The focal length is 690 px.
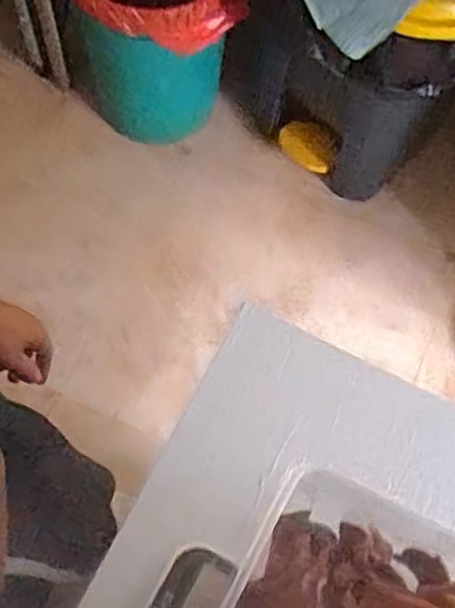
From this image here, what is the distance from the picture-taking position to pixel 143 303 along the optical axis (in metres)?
1.348

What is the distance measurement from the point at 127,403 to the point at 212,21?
66.5cm

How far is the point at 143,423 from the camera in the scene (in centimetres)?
123.7

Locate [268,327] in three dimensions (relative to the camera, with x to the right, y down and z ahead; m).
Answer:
(0.030, 0.018, 0.515)

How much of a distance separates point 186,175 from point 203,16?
39.5 cm

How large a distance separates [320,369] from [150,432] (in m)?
0.775

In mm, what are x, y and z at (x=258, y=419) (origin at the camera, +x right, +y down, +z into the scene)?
(23, 86, 510)

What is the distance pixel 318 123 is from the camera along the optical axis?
4.428 ft

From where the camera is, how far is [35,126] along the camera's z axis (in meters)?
1.503

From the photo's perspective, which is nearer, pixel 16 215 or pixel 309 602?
pixel 309 602

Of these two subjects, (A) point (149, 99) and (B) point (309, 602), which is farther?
(A) point (149, 99)

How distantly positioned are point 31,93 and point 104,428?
0.769 meters

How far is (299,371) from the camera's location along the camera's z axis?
0.508 metres

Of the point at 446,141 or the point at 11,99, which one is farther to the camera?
the point at 11,99

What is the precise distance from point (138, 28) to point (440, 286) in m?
0.730

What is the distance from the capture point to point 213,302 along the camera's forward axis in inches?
52.71

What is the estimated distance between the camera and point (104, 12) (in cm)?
112.2

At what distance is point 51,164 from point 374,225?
682mm

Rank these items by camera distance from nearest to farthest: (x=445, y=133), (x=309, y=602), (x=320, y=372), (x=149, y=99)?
(x=309, y=602)
(x=320, y=372)
(x=445, y=133)
(x=149, y=99)

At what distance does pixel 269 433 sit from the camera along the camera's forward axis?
509mm

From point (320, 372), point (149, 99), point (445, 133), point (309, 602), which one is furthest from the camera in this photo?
point (149, 99)

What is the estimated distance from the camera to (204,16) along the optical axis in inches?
44.49

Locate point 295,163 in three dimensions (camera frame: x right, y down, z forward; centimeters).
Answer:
(14.1, -28.8, 145.4)
